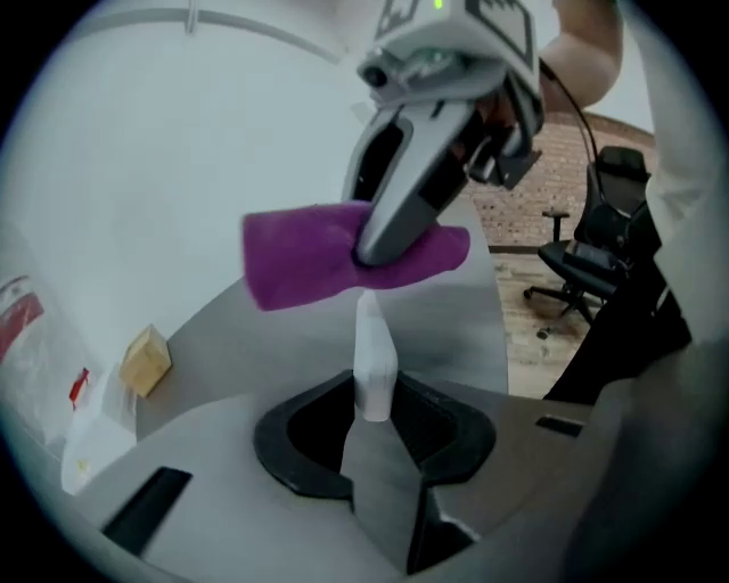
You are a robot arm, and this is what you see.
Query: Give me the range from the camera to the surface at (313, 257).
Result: 10.3 centimetres.
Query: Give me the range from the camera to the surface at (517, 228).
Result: 131.8 centimetres.
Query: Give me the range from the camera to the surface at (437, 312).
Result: 20.7 centimetres.
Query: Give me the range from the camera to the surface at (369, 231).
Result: 10.1 centimetres.
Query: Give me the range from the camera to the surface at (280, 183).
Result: 69.9 centimetres.
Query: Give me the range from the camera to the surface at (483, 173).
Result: 10.7 centimetres.
